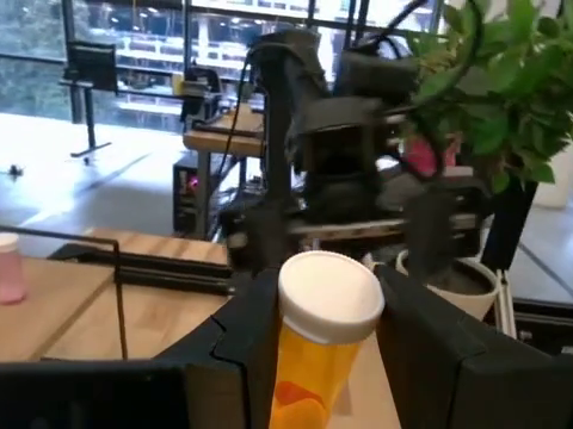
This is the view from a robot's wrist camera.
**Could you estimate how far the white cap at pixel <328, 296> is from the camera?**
3.6 inches.

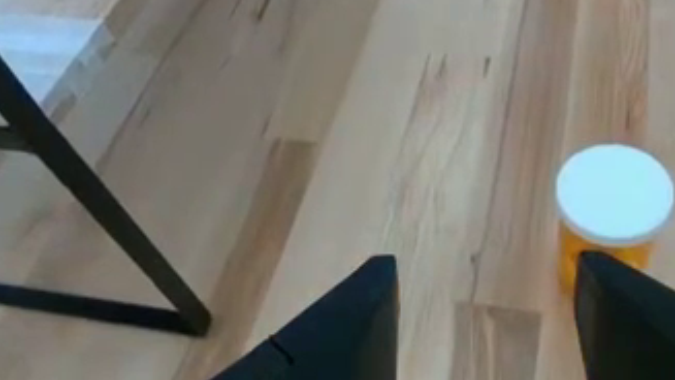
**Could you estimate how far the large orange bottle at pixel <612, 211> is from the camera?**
9.6 inches.

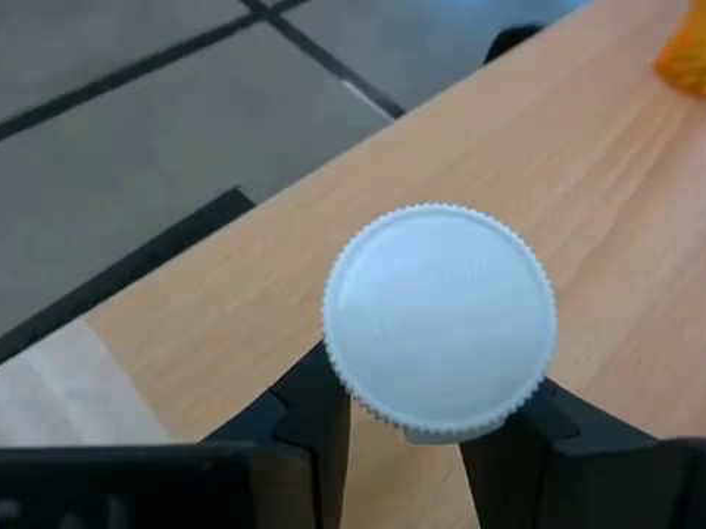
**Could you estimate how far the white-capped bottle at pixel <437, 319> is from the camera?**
2.5 inches.

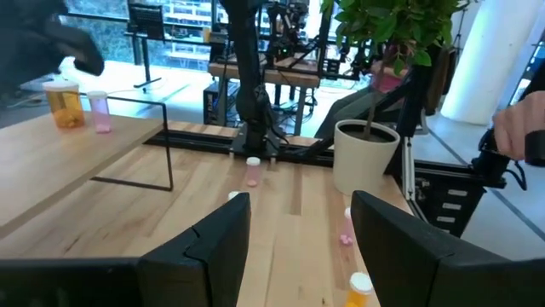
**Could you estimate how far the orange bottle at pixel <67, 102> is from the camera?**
16.4 inches.

